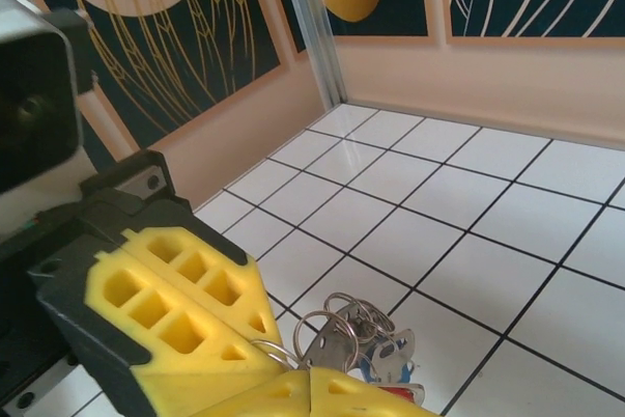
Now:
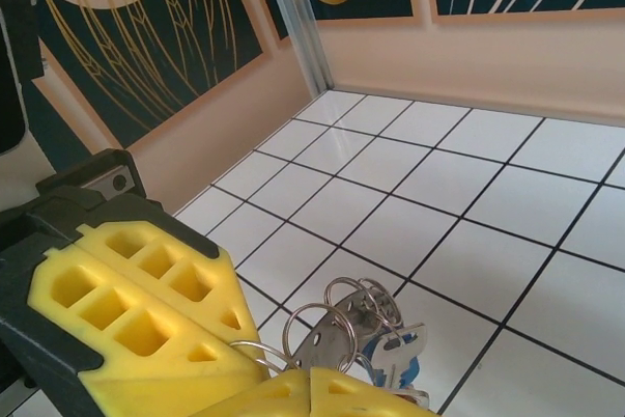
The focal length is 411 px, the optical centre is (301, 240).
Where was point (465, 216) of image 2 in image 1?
[472, 230]
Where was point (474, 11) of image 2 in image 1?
[487, 34]
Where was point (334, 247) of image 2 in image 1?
[342, 254]
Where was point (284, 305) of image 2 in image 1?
[291, 308]
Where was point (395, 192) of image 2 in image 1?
[403, 204]
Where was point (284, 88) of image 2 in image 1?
[299, 100]
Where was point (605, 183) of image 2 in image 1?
[609, 204]
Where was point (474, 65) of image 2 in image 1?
[485, 86]
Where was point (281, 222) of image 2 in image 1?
[291, 228]
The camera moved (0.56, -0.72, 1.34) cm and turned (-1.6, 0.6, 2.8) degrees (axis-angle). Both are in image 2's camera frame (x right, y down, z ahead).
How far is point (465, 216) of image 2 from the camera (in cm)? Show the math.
Match in image 1: (472, 230)
Lens distortion: small
Without the rotation = (472, 230) rotated by (1.6, -0.6, -2.8) degrees = (466, 210)
Disparity in y = 210 − 216 = -6 px, too small to triangulate
Depth ≈ 45.3 cm
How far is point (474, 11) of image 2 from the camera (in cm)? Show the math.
Match in image 1: (487, 34)
Lens distortion: small
Without the rotation = (487, 34) rotated by (1.6, -0.6, -2.8) degrees = (474, 12)
Disparity in y = 12 − 11 = 1 px, too small to triangulate
Depth ≈ 54.0 cm
